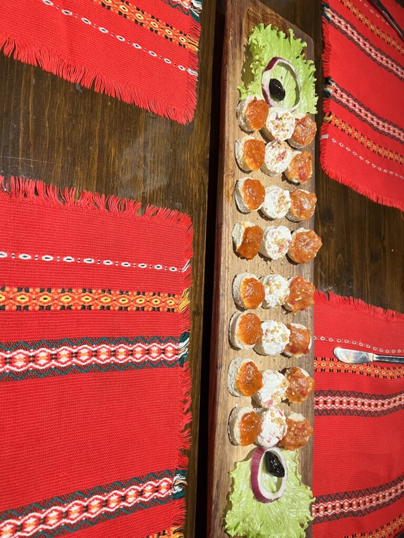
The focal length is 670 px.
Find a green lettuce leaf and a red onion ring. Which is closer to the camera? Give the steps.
Green lettuce leaf: at (285, 51), depth ≈ 87.9 cm
Red onion ring: at (257, 473), depth ≈ 77.3 cm
Compare the depths: 77.3 < 87.9
Answer: red onion ring
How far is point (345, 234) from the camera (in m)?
0.997
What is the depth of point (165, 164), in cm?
79.6
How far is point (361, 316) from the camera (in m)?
0.978
